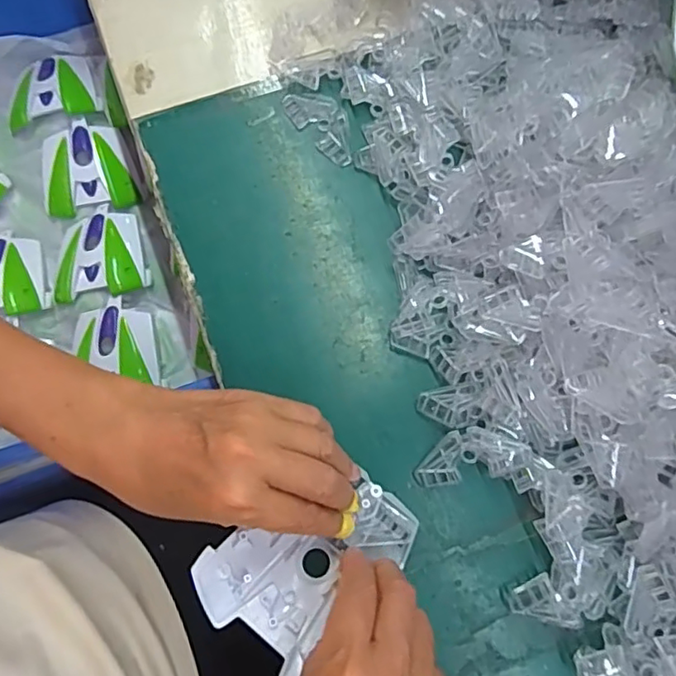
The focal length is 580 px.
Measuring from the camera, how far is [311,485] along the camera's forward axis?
280 mm

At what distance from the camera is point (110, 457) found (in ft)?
0.918

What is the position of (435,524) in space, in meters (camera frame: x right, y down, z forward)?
(0.058, 0.110, 0.346)

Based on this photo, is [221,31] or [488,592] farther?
[221,31]

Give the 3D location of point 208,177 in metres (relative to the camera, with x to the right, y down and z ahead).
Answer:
(-0.089, -0.111, 0.401)

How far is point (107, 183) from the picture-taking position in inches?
23.48

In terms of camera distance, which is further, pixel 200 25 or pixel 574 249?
pixel 200 25

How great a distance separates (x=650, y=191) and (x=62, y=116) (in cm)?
55.7

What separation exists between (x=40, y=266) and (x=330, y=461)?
0.433 metres

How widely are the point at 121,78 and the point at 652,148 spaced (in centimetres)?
35.5

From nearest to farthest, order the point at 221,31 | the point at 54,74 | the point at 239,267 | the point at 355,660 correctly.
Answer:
the point at 355,660 < the point at 239,267 < the point at 221,31 < the point at 54,74

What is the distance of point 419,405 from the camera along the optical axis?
0.362 metres

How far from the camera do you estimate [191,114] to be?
16.21 inches

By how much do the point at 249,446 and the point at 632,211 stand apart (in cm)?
24.3

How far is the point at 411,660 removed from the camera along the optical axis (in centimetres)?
25.9

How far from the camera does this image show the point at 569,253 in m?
0.312

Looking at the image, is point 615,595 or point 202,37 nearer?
point 615,595

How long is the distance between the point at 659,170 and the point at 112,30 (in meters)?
0.385

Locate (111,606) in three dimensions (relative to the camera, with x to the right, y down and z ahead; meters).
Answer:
(-0.158, 0.187, 0.411)

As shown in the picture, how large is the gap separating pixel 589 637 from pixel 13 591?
14.01 inches

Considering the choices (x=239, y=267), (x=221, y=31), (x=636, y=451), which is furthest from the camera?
(x=221, y=31)

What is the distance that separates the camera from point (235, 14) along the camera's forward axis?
42.8 centimetres

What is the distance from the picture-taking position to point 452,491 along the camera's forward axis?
35.0 cm
